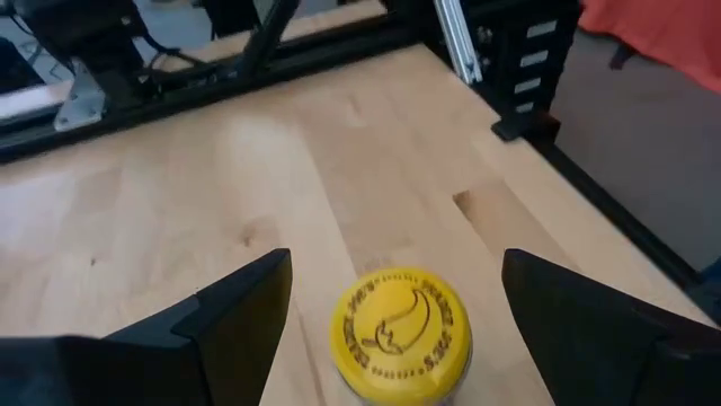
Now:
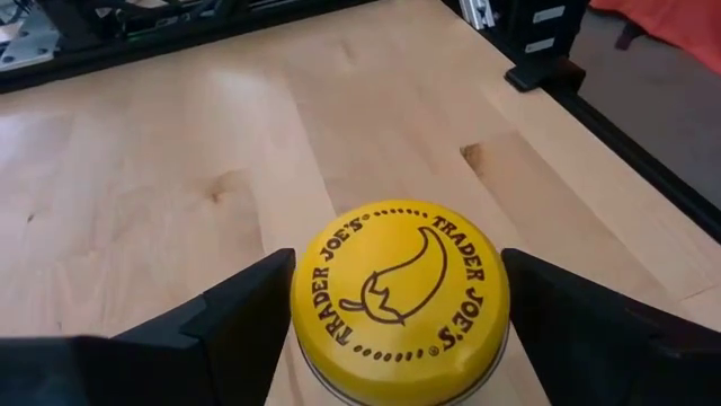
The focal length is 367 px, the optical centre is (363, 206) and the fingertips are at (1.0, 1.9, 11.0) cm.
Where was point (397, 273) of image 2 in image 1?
[397, 321]
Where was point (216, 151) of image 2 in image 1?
[245, 198]
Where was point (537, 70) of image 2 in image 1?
[519, 123]
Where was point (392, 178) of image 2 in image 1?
[396, 222]
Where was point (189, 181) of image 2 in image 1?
[224, 226]
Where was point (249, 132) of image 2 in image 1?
[272, 181]
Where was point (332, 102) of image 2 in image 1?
[343, 153]
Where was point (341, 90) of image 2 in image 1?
[351, 142]
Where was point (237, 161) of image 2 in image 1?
[263, 208]
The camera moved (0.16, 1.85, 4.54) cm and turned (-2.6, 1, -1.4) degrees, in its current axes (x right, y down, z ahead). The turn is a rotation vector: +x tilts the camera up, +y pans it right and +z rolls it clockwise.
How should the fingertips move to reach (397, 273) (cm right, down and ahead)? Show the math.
In image 1: (397, 321)
Lens distortion: small
Corrected for the turn = (397, 321) rotated by (2.6, -1, 1.4) degrees = (388, 304)
Shift in y = 304 - 273 = 31 px
Pixels from centre = 304 - 206 = 98 px
Depth = (focal length * move down - pixels from centre * move ahead) / shift = (367 * 1.85 - 98 * 4.54) / 31 = (678.95 - 444.92) / 31 = 234.03 / 31 = 7.5 cm
Right of the camera = (x - centre x) * depth / focal length = (397 - 363) * 7.5 / 367 = 0.7 cm
Down from the camera = (y - centre y) * depth / focal length = (273 - 206) * 7.5 / 367 = 1.4 cm
Offset = (right, down, depth) - fingertips = (0.7, 1.4, 7.5) - (1.0, 1.9, 11.0) = (-0.3, -0.5, -3.5) cm
Between the fingers? maybe
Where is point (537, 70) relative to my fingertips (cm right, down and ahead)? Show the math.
In image 1: (519, 123)
Lens distortion: small
Corrected for the turn = (519, 123) rotated by (2.6, -1, 1.4) degrees = (515, 110)
Shift in y = 110 - 70 = 40 px
Pixels from centre = 110 - 206 = -96 px
Depth = (focal length * move down - pixels from centre * move ahead) / shift = (367 * 1.85 - (-96) * 4.54) / 40 = (678.95 - (-435.84)) / 40 = 1114.79 / 40 = 27.9 cm
Right of the camera ~ 13.5 cm
Down from the camera ~ -10.5 cm
Offset = (right, down, depth) - fingertips = (13.5, -10.5, 27.9) - (1.0, 1.9, 11.0) = (12.5, -12.4, 16.9) cm
Between the fingers? no
